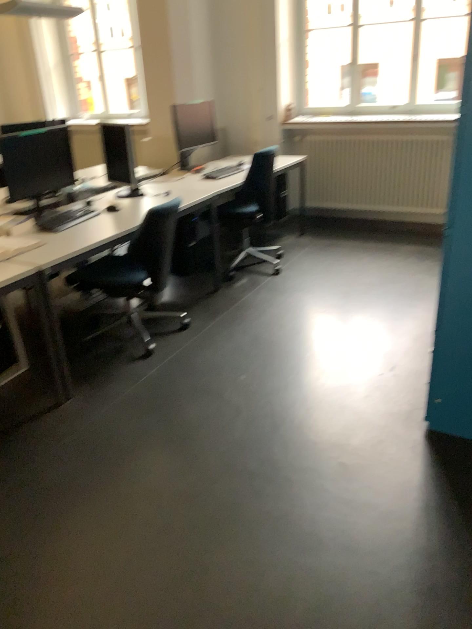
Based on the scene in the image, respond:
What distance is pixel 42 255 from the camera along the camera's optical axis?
8.02 ft

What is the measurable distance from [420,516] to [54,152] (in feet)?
8.69

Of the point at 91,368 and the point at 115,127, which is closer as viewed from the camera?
the point at 91,368

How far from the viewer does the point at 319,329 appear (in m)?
3.19

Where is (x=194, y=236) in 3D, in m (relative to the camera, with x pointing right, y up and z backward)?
(-0.30, 0.52, -3.82)

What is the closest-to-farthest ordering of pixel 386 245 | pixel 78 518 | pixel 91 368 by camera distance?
pixel 78 518, pixel 91 368, pixel 386 245

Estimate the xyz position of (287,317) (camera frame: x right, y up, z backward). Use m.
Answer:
(0.34, -0.06, -3.37)

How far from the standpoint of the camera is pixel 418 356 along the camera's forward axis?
2846 millimetres

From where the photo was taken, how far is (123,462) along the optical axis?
7.18ft

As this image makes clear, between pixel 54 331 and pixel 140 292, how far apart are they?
65 centimetres

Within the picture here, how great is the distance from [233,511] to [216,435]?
0.45 metres

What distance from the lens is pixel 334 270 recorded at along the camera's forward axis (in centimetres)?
403

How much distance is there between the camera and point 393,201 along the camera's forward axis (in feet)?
16.3

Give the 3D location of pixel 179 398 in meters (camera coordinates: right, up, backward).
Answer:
(-0.28, -0.45, -2.60)

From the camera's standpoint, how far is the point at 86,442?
232cm

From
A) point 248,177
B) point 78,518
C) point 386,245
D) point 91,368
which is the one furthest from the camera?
point 386,245

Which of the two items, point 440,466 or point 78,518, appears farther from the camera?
point 440,466

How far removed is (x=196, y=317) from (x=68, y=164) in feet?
4.00

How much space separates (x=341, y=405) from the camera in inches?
97.0

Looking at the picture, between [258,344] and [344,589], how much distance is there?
5.28ft

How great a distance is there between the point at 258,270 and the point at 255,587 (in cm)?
274

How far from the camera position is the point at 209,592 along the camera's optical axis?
165 centimetres

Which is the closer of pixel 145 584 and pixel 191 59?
pixel 145 584
